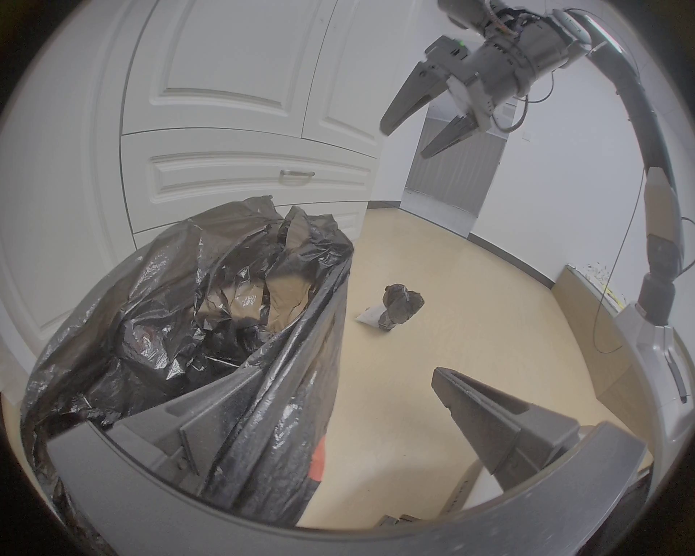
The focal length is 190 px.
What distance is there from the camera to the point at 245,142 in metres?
0.314

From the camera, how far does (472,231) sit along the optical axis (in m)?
1.930

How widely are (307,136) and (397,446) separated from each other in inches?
29.33

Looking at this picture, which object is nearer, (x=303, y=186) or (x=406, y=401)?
(x=406, y=401)

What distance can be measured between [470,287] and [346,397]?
3.003ft

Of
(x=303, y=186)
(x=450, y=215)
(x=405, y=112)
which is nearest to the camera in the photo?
(x=405, y=112)

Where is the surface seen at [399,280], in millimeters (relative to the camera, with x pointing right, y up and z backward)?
(230, -11, -809)

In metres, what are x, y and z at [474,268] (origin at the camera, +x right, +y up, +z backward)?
(0.937, 0.075, -1.211)

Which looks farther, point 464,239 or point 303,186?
point 464,239

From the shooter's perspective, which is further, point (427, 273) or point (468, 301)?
point (427, 273)

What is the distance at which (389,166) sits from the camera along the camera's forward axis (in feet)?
5.810

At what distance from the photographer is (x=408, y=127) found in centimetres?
164.6

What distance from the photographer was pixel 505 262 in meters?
1.633

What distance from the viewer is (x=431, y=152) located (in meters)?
0.192

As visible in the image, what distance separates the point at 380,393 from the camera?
382 mm

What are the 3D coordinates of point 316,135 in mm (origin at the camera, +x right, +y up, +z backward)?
(-82, 390, -433)

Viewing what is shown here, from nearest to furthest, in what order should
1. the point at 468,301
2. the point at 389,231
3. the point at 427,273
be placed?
1. the point at 468,301
2. the point at 427,273
3. the point at 389,231

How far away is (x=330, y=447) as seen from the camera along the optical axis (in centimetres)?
27.0

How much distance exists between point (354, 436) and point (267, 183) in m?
0.586

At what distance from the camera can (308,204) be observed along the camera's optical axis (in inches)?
21.74

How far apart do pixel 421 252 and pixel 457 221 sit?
1.317 metres

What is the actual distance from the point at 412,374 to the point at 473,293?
0.693m

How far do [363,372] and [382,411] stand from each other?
0.337 feet
